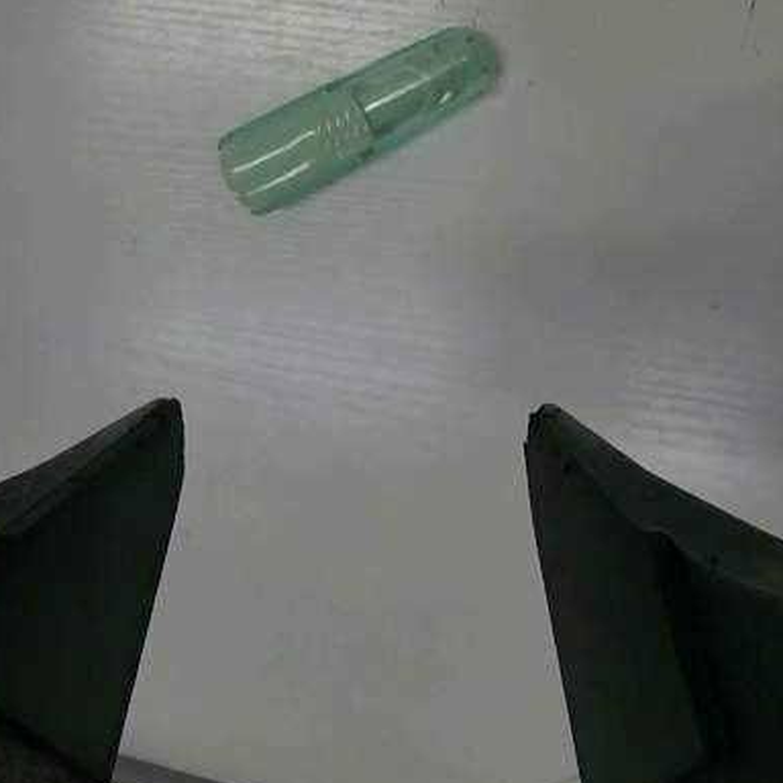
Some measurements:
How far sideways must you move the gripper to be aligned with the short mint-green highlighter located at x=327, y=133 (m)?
0.011 meters to the left or so.
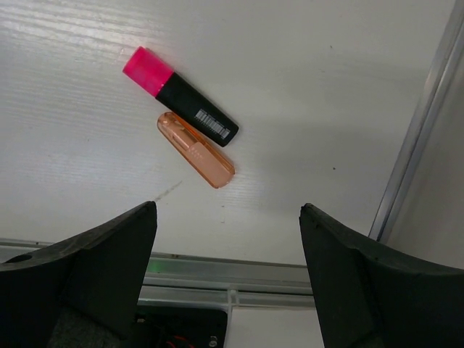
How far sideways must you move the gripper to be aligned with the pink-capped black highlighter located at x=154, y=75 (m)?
0.062 meters to the left or so.
